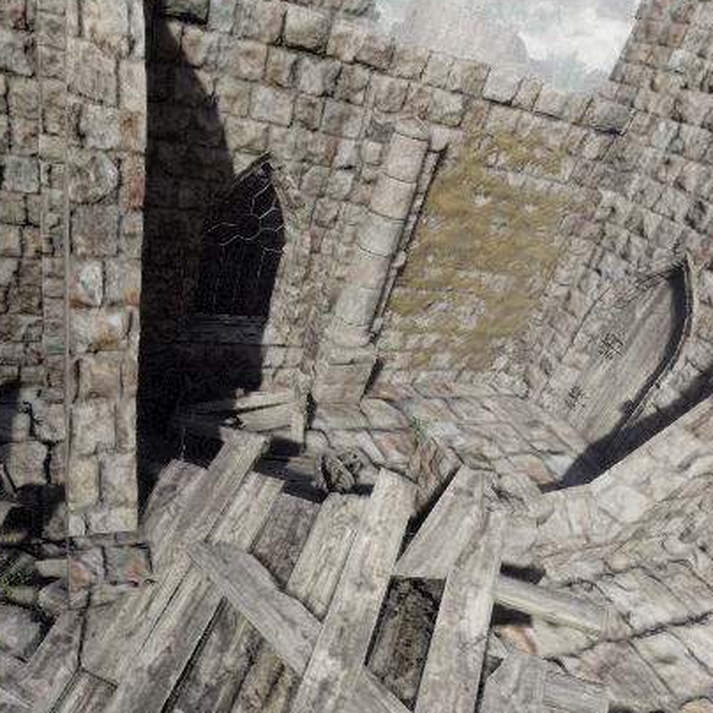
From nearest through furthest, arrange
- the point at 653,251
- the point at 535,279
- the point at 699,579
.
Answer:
the point at 699,579 → the point at 653,251 → the point at 535,279

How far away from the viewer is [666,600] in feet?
30.3

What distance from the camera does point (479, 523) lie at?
5.95m

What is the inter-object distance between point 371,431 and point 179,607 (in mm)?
5904

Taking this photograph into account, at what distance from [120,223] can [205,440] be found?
4.42 metres

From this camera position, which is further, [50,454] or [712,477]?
[712,477]

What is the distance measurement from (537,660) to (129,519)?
431 centimetres

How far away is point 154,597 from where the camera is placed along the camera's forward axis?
210 inches

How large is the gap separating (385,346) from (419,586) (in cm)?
671

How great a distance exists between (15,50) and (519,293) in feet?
32.5

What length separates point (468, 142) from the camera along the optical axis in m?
10.1

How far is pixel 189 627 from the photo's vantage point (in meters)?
5.08

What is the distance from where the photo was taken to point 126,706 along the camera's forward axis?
4495 mm

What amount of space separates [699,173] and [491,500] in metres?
7.60

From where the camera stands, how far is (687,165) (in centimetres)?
1086

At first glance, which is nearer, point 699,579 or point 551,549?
point 551,549

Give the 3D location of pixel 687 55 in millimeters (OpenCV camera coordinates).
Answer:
(5447, -4988, 10718)

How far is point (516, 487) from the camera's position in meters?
7.42

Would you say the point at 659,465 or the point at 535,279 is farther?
the point at 535,279

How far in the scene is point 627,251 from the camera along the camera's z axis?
38.5 ft

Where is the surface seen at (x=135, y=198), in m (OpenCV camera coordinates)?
(-2.24, -1.57, 5.56)

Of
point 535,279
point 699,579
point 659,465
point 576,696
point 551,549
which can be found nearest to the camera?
point 576,696

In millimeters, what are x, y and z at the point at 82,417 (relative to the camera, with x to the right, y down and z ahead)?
(-2948, 656, 5690)
